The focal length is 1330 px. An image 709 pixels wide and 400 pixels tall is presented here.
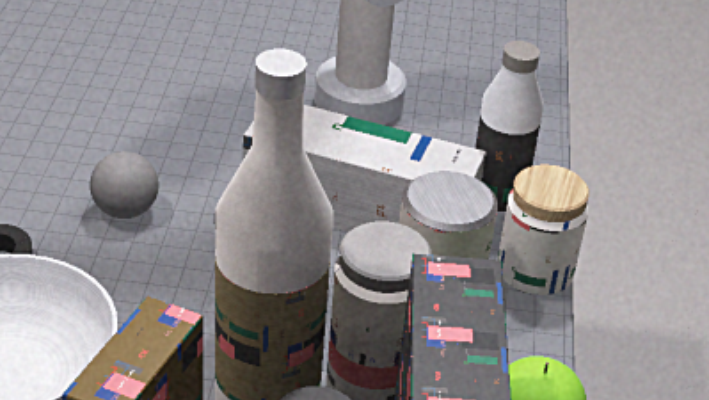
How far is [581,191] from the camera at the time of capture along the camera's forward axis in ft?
3.484

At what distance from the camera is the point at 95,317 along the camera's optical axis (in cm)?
100.5

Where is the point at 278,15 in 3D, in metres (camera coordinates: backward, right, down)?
(-1.427, -0.081, -0.197)

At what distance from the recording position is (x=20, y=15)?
1.389 m

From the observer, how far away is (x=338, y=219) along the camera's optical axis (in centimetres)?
114.5

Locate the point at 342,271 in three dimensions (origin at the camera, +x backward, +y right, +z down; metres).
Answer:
(-0.921, -0.008, 0.049)

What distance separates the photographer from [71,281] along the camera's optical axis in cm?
101.9

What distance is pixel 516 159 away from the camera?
1128 mm

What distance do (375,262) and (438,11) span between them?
2.005 ft

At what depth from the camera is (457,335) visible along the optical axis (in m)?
0.816

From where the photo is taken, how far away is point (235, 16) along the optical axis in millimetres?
1418
